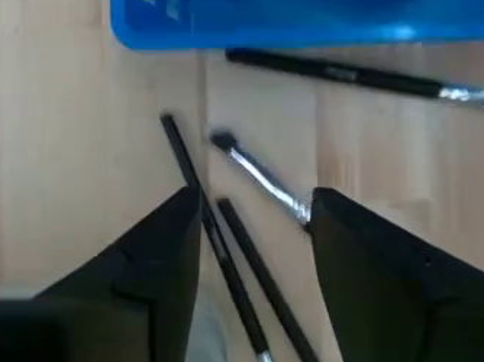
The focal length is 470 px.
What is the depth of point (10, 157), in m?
0.203
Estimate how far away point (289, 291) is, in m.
0.190
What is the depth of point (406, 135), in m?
0.187
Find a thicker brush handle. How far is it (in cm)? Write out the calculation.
Location: (310, 67)
Opposite edges: (226, 52), (440, 91)
Apparent size = sqrt((440 - 226)**2 + (91 - 52)**2) = 218 px
Real size ~ 8.5 cm
Distance from the camera = focal length * real size / apparent size = 470 * 8.5 / 218 = 18.3 cm
